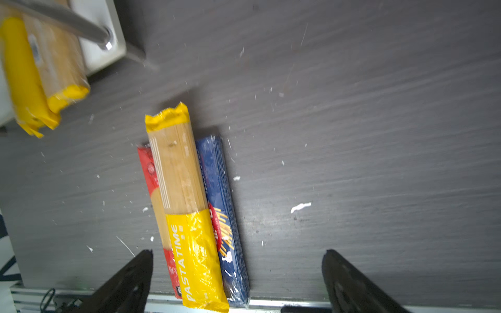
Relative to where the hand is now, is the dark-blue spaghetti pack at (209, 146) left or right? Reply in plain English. With the gripper as reference, the dark-blue spaghetti pack at (209, 146) sits to the left.
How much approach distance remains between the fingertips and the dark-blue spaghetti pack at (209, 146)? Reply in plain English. The axial distance from the jaws to the dark-blue spaghetti pack at (209, 146) is 19.8 centimetres.
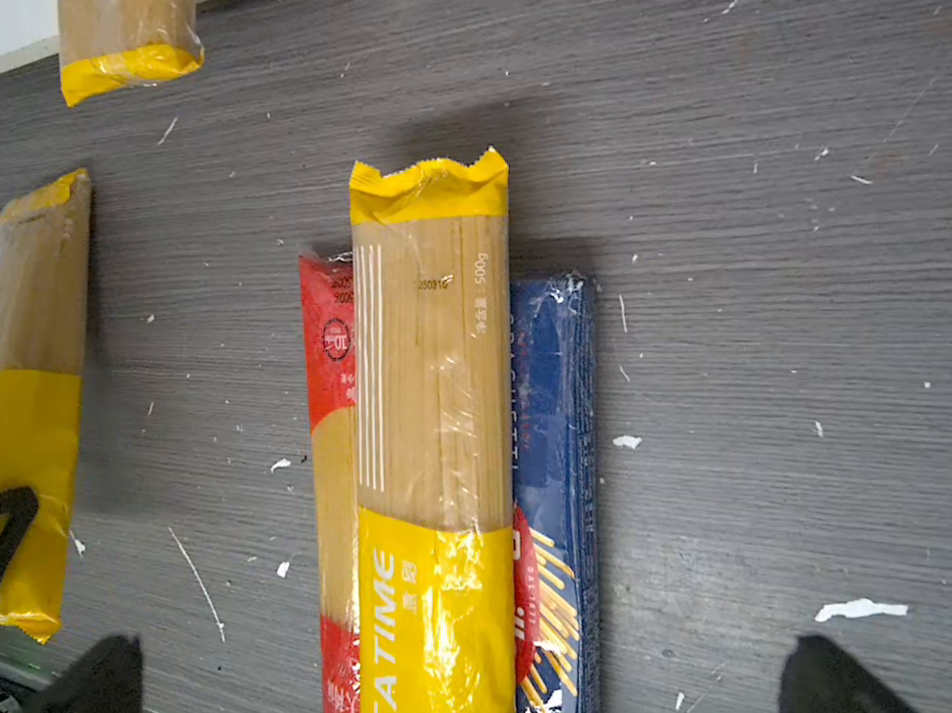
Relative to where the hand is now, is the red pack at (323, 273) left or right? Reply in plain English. With the gripper as reference, the red pack at (323, 273) sits to the left.
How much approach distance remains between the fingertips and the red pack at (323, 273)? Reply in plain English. The axial distance from the jaws to the red pack at (323, 273) is 26.8 centimetres.
